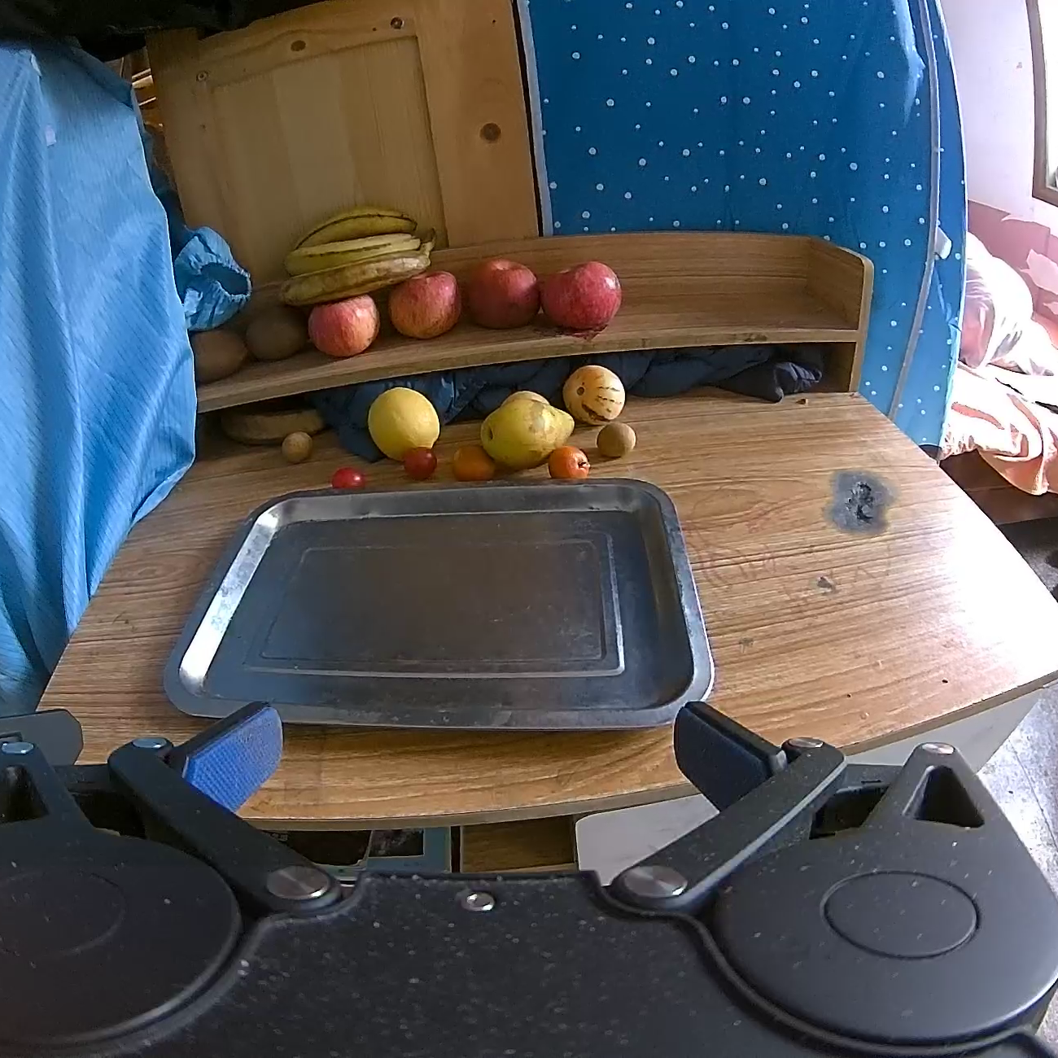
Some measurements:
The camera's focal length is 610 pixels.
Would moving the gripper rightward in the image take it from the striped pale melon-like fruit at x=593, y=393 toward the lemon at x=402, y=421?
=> no
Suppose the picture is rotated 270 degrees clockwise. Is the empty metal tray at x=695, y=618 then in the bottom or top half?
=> top
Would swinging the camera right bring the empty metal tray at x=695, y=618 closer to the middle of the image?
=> yes
